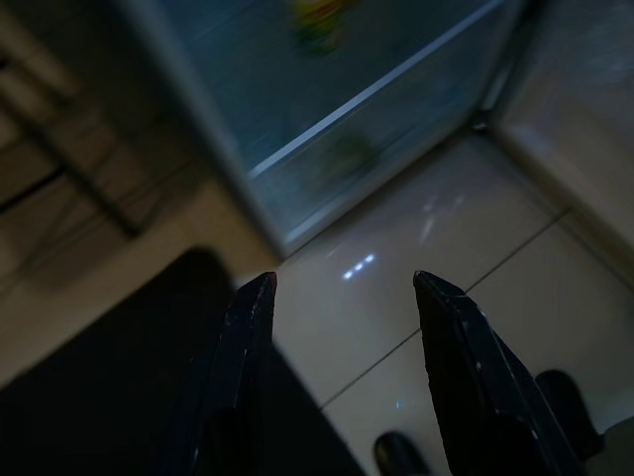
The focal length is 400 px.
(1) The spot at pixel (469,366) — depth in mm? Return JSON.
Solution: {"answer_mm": 74}
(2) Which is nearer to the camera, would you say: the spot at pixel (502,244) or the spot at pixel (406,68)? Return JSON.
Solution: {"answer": "spot at pixel (406,68)"}
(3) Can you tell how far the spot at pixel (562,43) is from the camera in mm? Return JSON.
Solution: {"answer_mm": 544}
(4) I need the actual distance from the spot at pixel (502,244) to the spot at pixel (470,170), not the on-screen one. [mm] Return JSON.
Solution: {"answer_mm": 171}
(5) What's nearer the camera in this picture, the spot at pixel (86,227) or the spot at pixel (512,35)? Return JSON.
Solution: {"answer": "spot at pixel (512,35)"}
